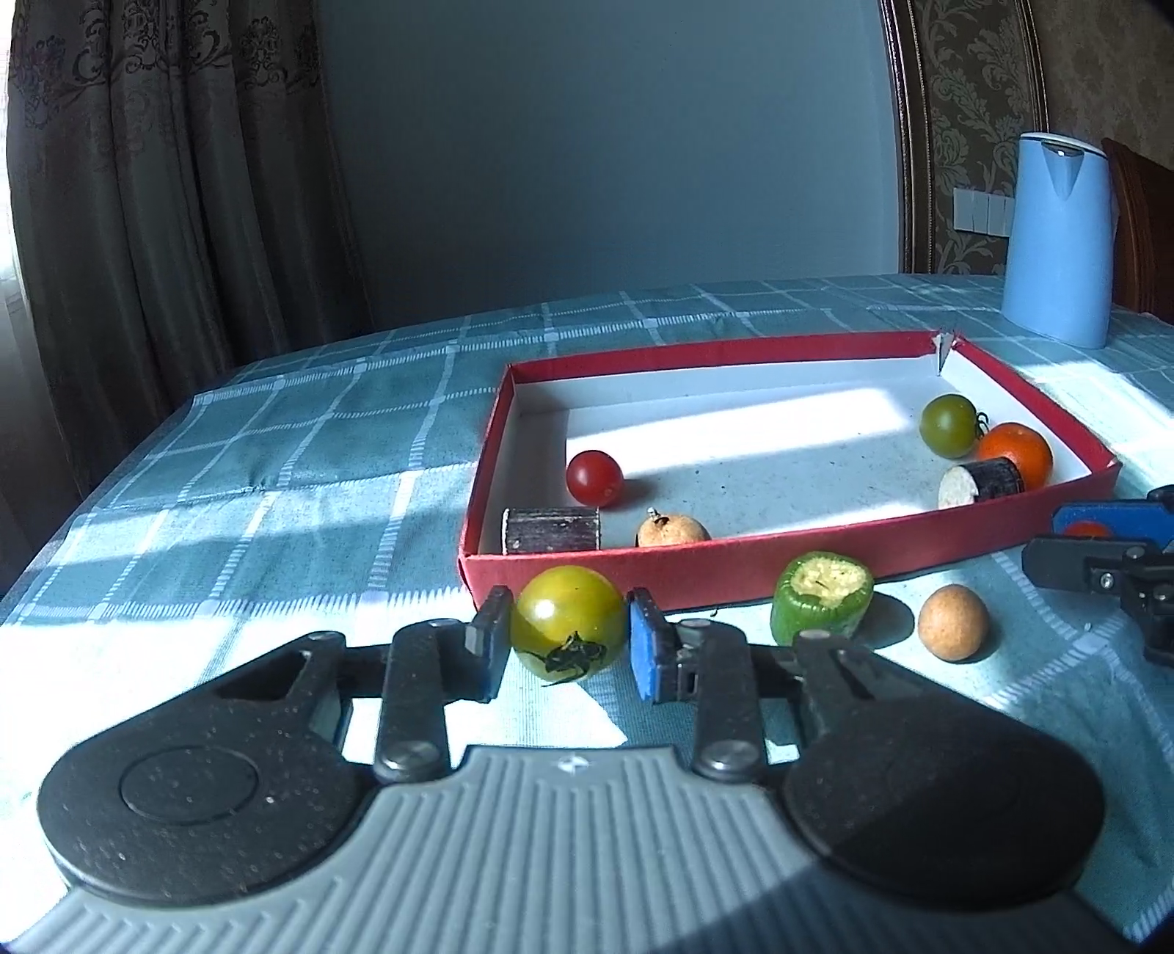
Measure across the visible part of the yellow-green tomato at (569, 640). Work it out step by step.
True size ≈ 3.1 cm
Edge pixels: (569, 566), (569, 681)
Size in the image = 681 - 566 = 115 px
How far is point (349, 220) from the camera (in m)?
1.126
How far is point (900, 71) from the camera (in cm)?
69.4
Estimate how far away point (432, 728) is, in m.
0.067
